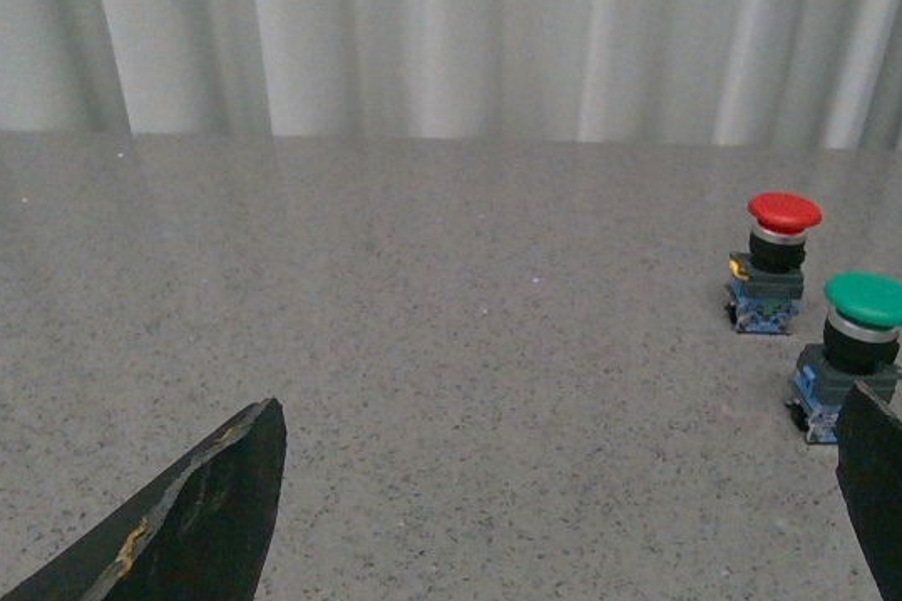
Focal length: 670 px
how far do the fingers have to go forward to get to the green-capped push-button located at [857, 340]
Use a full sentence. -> Measured along the approach axis, the fingertips are short of the green-capped push-button located at [857, 340] by 6.0 in.
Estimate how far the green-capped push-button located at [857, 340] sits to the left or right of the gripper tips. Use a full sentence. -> The left-right offset of the green-capped push-button located at [857, 340] with respect to the end effector is 5.9 in right.
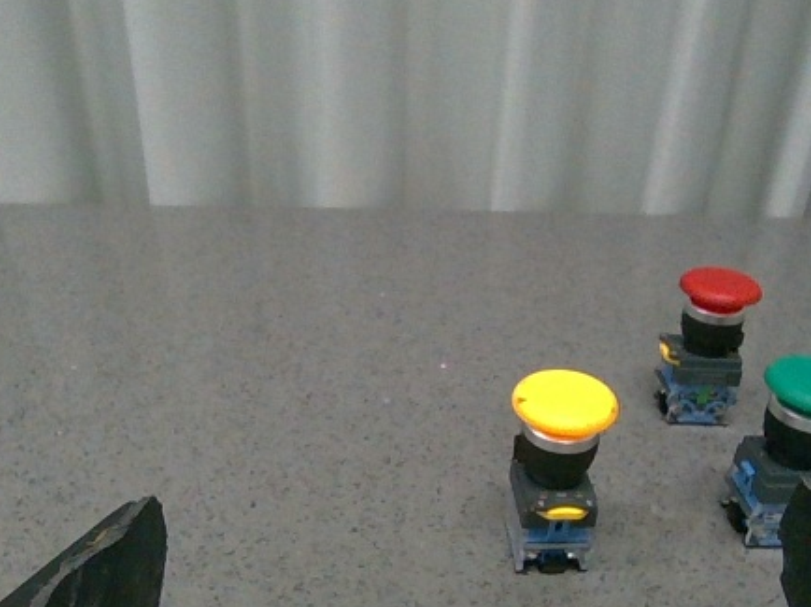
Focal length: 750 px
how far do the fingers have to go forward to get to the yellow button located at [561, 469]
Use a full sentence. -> Measured along the approach axis, the fingertips are short of the yellow button located at [561, 469] by 5.6 in.
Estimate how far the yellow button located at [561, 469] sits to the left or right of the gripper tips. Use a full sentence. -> The left-right offset of the yellow button located at [561, 469] with respect to the end effector is 2.1 in right.
